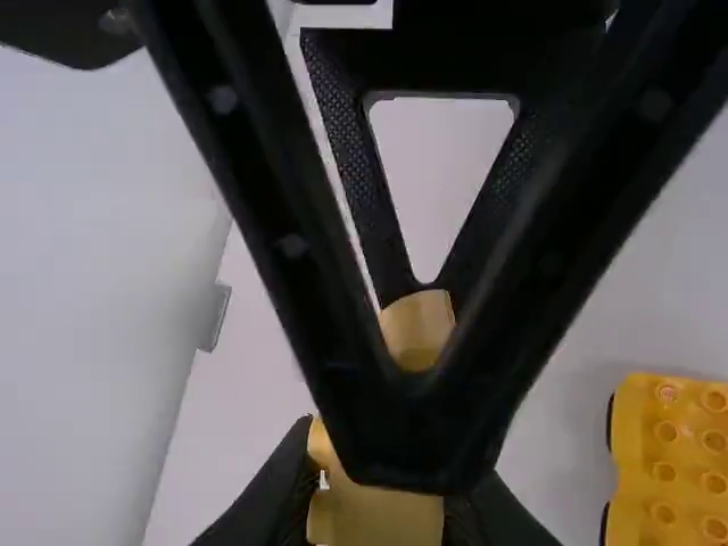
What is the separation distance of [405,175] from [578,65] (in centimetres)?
24.2

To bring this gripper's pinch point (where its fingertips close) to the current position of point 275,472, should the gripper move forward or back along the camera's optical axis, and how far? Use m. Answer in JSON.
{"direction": "back", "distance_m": 0.026}

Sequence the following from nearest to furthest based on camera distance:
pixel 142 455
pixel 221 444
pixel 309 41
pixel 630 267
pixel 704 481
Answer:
pixel 309 41 < pixel 704 481 < pixel 630 267 < pixel 221 444 < pixel 142 455

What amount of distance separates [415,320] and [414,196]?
0.258m

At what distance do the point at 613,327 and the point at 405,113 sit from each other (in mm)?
223

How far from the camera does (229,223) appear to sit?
0.481 meters

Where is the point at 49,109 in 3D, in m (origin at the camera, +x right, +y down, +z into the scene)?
(-0.259, -0.134, 0.351)

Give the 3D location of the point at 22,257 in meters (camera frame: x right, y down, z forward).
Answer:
(-0.278, -0.016, 0.347)

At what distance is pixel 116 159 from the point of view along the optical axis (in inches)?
15.42

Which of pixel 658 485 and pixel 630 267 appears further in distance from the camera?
pixel 630 267

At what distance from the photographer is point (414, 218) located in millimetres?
320

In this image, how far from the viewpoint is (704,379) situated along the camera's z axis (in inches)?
7.87

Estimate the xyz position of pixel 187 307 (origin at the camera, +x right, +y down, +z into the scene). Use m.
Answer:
(-0.191, 0.031, 0.454)

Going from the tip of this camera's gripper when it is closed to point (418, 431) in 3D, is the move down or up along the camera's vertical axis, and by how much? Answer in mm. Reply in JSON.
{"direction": "up", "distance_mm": 17}

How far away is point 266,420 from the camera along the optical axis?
1.168 ft

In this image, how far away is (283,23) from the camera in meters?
0.487

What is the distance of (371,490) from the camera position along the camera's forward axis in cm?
6.2

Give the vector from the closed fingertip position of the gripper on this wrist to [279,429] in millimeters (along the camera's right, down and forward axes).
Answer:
(-74, 84, 250)

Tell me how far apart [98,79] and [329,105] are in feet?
1.238

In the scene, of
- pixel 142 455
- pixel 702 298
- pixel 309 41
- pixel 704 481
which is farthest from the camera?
pixel 142 455

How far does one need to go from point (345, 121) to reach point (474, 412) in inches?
2.93

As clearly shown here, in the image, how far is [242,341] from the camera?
0.400 meters

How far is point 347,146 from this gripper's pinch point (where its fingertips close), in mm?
64

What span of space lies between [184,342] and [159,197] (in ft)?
0.487

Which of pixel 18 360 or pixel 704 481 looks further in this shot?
pixel 18 360

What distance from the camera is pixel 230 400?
389 mm
